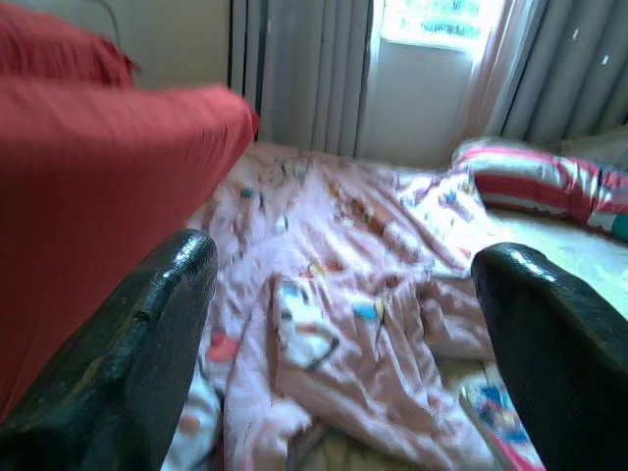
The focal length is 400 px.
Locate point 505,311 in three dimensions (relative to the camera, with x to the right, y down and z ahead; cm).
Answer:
(4.1, 1.7, 8.6)

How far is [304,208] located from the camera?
3.584 feet

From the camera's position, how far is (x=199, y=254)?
0.09 m

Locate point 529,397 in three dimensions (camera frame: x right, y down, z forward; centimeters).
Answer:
(4.1, 3.2, 7.7)

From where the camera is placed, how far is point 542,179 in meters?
1.28

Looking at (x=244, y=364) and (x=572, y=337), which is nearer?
(x=572, y=337)

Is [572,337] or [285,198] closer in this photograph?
[572,337]

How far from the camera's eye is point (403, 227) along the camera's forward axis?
1.08 meters

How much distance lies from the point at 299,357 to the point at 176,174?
291 millimetres

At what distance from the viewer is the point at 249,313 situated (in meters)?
0.66

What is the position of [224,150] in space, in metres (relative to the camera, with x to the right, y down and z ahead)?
(-0.142, -0.126, 0.572)

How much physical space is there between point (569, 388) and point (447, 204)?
125.6cm

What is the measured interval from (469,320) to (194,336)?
27.05 inches

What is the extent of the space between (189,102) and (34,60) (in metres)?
0.26

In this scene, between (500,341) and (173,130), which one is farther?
(173,130)

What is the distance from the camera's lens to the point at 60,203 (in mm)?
217

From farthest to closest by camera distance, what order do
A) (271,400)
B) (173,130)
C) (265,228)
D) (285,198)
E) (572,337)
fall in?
(285,198), (265,228), (271,400), (173,130), (572,337)

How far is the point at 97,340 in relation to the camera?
0.06 m

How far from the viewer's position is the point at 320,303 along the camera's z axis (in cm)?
65.7

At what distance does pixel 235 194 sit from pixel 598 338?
1034mm

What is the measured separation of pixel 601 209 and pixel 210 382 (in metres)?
1.27

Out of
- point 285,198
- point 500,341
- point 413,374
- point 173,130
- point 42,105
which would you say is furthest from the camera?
point 285,198

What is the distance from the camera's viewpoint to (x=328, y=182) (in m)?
1.33
